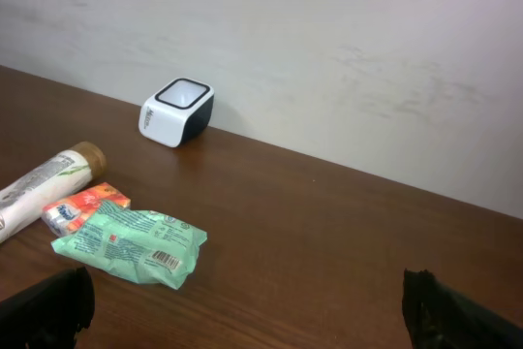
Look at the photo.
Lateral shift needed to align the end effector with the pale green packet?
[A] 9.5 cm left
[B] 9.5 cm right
[A]

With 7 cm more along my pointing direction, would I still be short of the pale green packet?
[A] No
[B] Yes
[B]

